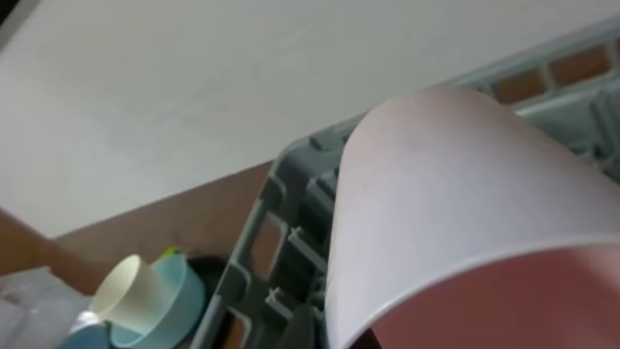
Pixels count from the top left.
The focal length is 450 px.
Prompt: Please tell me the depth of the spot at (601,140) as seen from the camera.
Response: about 12.6 inches

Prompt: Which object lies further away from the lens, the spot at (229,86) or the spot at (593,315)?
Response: the spot at (229,86)

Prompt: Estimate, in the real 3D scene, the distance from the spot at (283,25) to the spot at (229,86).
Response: about 5.1 inches

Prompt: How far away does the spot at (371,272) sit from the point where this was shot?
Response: about 3.0 inches

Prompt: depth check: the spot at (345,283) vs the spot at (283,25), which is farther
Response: the spot at (283,25)

